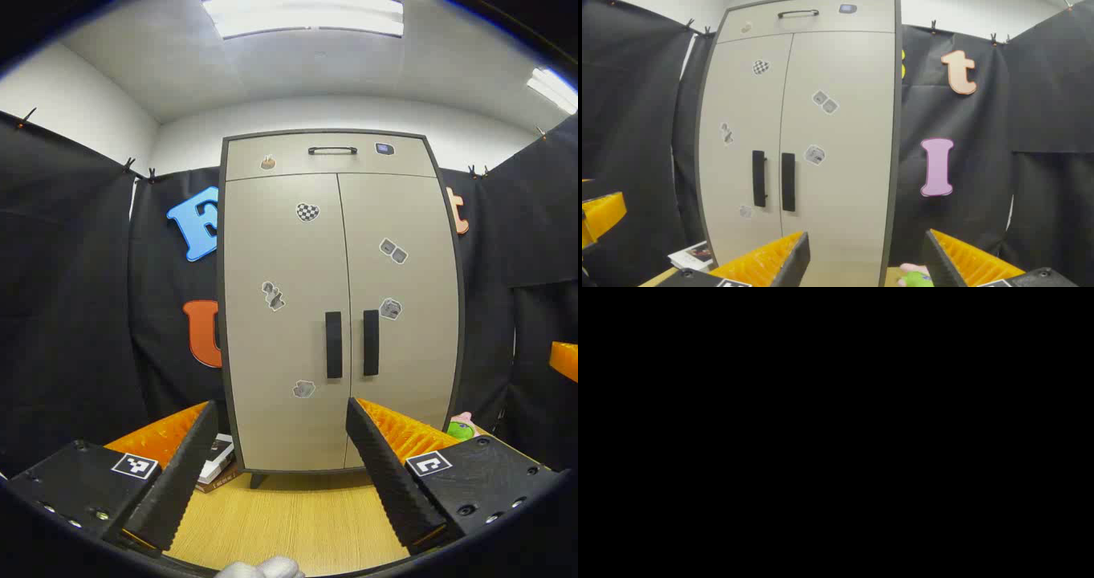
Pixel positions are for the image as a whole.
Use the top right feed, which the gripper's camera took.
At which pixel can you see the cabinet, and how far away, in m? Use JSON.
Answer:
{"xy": [807, 103], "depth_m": 0.492}

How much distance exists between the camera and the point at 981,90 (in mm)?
975

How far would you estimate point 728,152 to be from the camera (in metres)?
0.510

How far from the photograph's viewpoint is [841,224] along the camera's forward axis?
1.583 feet

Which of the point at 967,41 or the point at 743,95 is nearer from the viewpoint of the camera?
the point at 743,95

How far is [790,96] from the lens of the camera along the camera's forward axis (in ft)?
1.634

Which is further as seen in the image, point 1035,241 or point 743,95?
point 1035,241

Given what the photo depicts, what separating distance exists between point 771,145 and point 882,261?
1.375ft

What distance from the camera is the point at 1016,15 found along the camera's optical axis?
0.955 metres

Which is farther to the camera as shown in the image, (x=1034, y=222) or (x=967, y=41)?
(x=967, y=41)

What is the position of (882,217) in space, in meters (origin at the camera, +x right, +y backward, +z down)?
(0.100, -0.471, 0.190)

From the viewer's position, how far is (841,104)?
48.2 centimetres

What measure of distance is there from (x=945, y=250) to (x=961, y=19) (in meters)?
1.498

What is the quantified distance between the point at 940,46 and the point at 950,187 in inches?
33.96

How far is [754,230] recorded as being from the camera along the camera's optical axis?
0.514 m

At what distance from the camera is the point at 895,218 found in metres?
1.005

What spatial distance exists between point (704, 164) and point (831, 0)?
61.1 cm

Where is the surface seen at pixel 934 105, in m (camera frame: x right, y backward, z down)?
(0.470, -1.005, -0.218)
